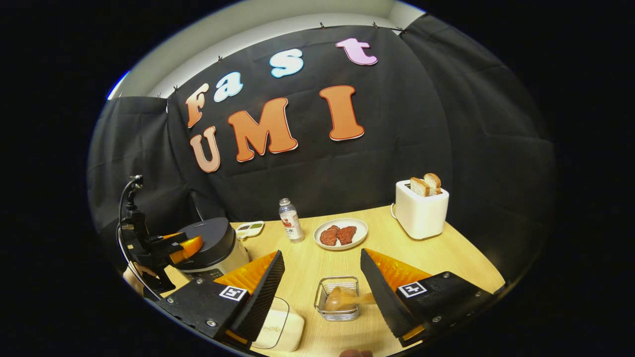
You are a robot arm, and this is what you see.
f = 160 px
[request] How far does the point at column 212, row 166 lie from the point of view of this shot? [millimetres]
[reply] 836 mm
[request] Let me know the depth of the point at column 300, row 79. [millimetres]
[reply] 623 mm
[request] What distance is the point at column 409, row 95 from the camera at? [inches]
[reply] 22.7 in
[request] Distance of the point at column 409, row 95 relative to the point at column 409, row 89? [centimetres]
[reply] 4.2 cm
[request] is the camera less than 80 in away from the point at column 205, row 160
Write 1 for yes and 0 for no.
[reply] 1
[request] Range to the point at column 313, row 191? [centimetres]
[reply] 78.6 cm
